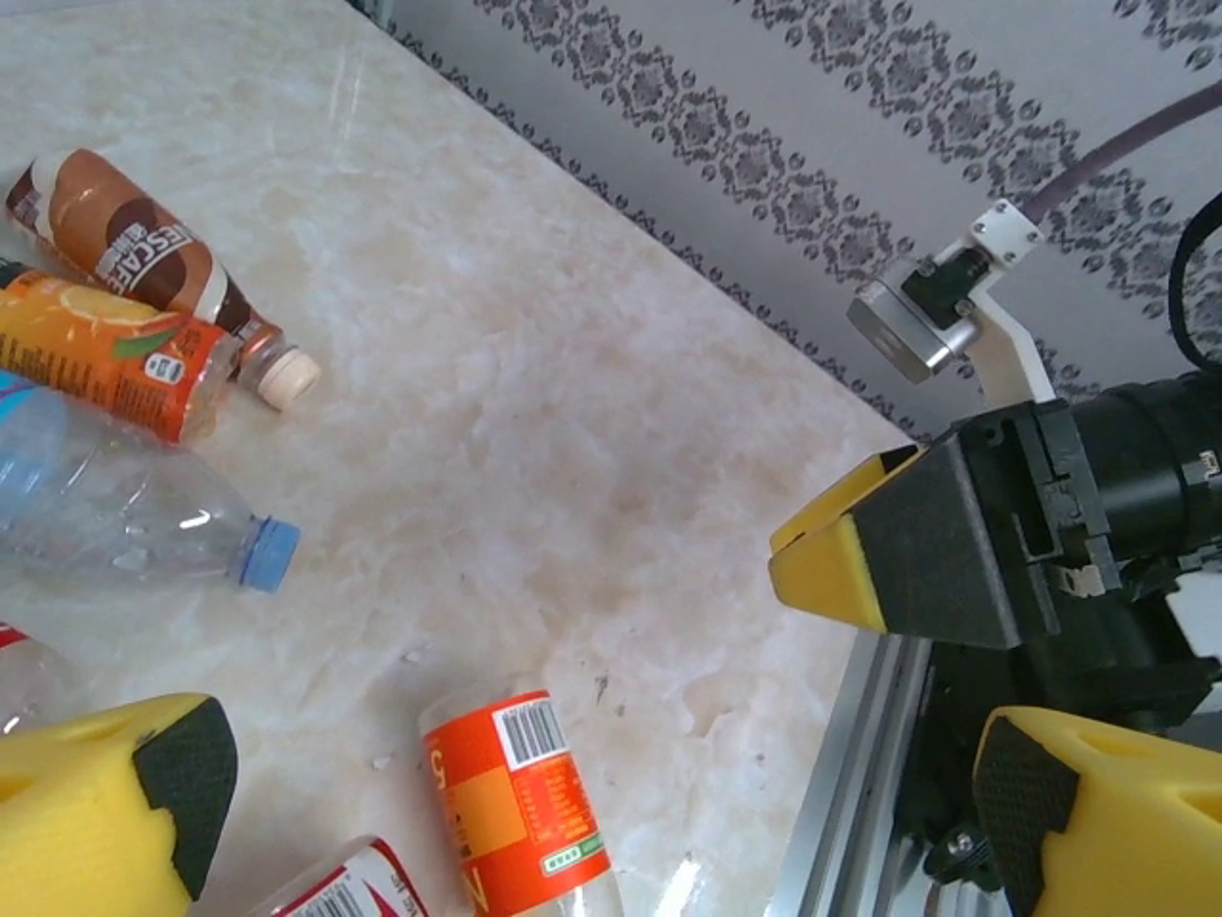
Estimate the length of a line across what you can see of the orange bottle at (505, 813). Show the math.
Actual size ≈ 5.4 cm
Endpoints: (451, 830), (582, 790)
Size in the image = √((582 - 451)² + (830 - 790)²) = 137 px
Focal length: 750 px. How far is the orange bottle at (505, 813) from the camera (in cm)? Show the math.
Distance = focal length × actual size / size in the image = 750 × 5.4 / 137 = 29.6 cm
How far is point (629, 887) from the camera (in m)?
0.346
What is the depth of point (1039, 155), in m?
0.562
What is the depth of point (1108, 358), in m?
0.617
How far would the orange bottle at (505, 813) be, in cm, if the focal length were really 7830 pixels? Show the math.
Distance = focal length × actual size / size in the image = 7830 × 5.4 / 137 = 308.6 cm
